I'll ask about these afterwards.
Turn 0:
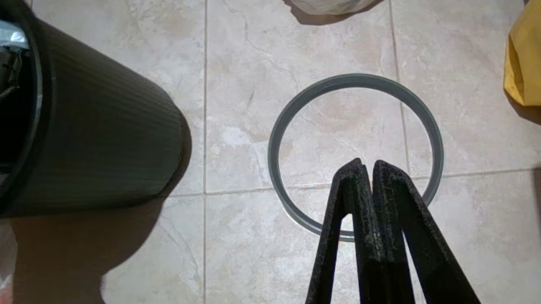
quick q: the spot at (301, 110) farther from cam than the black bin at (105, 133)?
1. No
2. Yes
2
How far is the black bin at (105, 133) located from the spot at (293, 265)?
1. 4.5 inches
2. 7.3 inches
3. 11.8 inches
3
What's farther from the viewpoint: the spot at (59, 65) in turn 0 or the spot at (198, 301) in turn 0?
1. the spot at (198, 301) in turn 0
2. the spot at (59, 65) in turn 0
1
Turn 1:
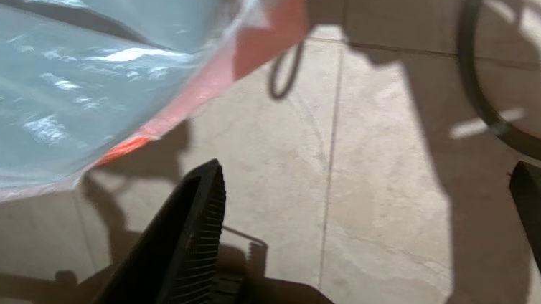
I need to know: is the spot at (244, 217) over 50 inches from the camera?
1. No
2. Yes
1
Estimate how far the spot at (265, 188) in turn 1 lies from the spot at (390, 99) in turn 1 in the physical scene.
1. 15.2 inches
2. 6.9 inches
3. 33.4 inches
2
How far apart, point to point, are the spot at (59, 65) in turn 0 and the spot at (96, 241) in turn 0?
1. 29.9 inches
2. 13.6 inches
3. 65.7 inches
2
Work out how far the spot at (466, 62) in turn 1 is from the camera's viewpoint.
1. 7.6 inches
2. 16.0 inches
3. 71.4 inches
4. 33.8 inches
2
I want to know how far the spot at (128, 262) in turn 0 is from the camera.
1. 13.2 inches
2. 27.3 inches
2
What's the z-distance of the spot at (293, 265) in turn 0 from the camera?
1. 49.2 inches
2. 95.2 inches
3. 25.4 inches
3
